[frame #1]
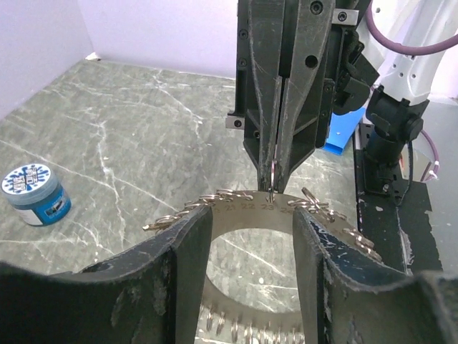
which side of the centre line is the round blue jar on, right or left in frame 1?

left

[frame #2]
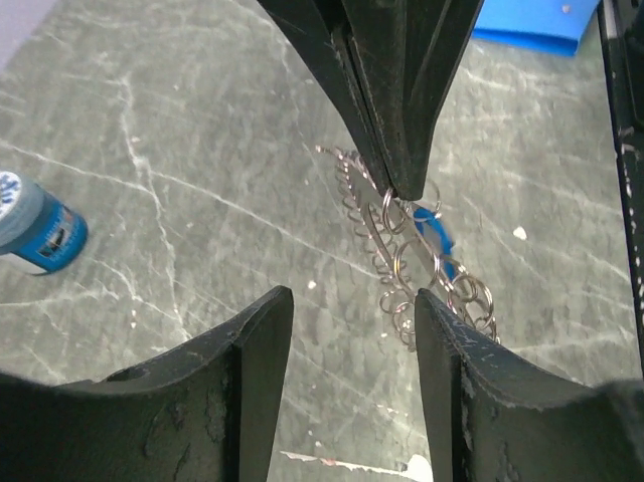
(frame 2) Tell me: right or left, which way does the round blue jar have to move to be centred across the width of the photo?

right

